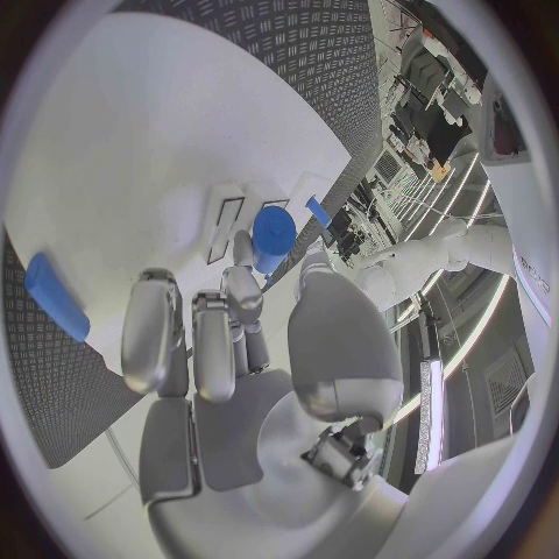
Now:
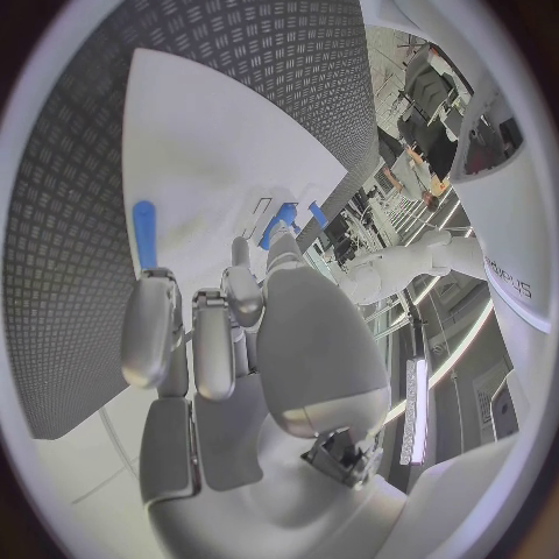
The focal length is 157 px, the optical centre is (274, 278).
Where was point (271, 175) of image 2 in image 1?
[256, 165]
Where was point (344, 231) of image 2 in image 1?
[346, 225]
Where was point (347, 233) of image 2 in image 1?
[350, 227]
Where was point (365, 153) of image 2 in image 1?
[370, 137]
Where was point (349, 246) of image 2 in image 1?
[353, 240]
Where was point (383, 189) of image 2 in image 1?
[384, 178]
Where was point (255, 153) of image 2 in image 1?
[226, 133]
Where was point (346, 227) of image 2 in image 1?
[349, 221]
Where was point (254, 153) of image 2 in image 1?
[224, 134]
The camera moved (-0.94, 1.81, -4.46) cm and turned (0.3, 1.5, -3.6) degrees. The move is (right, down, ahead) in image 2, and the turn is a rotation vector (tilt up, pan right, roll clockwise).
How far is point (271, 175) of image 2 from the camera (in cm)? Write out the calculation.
Match in image 1: (256, 165)
Lens distortion: too large to triangulate
Depth by eye ≈ 15.3 cm
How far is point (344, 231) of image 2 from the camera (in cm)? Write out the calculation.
Match in image 1: (346, 225)
Lens distortion: too large to triangulate
Depth by eye ≈ 166.0 cm
